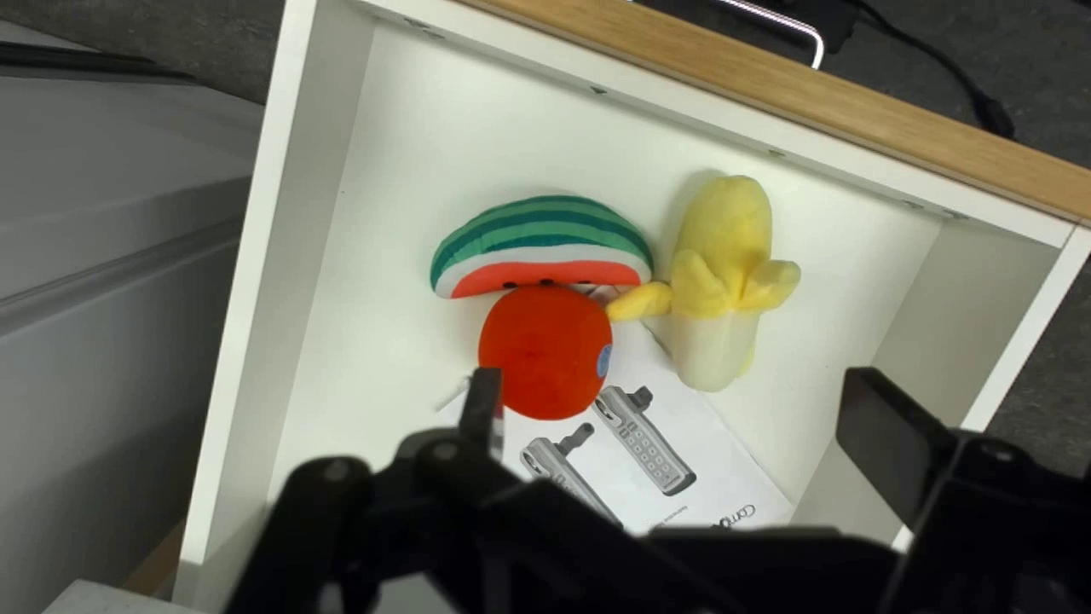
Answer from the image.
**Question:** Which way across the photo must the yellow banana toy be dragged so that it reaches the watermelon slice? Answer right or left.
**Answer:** Left

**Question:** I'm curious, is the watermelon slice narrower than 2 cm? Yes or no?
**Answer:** No

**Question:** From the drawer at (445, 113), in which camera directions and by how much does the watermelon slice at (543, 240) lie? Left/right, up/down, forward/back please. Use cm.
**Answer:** 5.9 cm right, 7.9 cm down, 2.9 cm back

